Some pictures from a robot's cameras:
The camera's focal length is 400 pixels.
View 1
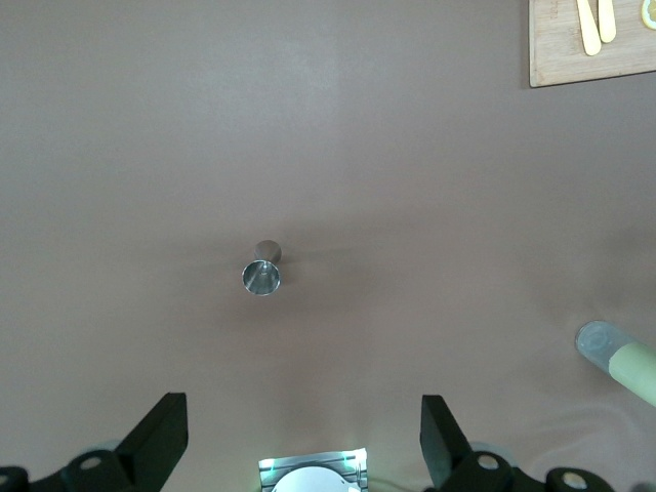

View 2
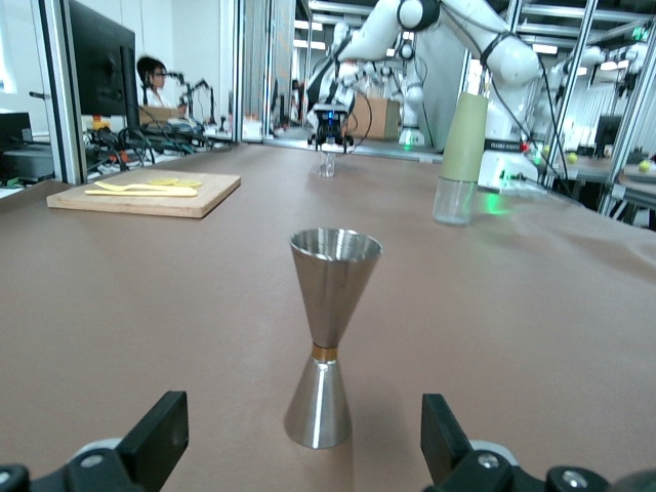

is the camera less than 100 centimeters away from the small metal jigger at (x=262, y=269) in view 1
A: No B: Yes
B
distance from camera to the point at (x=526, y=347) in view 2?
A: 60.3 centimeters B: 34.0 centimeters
B
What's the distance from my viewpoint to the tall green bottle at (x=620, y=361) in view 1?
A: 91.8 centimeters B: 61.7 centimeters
B
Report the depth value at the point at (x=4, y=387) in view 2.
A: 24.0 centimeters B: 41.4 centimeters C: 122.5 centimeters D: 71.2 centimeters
A
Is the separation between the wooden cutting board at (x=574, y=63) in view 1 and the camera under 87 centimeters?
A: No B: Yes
B
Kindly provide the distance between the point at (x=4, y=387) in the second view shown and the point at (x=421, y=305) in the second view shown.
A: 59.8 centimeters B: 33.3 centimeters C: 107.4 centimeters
B
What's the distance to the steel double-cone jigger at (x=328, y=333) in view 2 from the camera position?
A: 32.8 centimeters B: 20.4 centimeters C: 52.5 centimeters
B
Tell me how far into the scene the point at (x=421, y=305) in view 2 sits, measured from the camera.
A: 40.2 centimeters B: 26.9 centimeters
A
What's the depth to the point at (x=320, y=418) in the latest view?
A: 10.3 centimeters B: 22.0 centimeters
B
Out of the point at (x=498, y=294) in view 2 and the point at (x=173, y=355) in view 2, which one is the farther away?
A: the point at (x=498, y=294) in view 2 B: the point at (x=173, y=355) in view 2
A
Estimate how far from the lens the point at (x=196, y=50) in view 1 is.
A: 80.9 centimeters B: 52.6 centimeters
B
